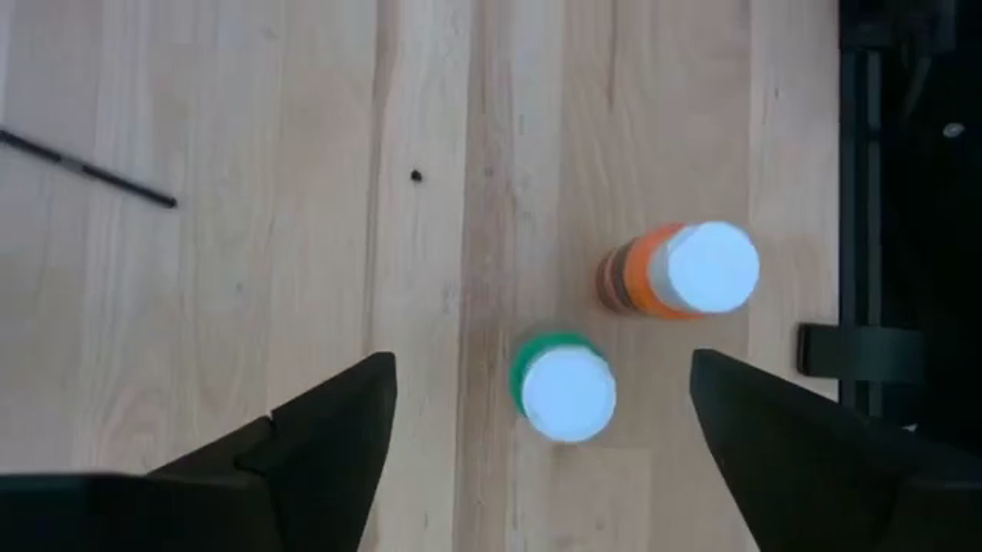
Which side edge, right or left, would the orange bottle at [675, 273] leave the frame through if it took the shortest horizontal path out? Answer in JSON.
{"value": "right"}
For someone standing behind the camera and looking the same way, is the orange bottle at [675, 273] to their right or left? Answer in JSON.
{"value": "right"}
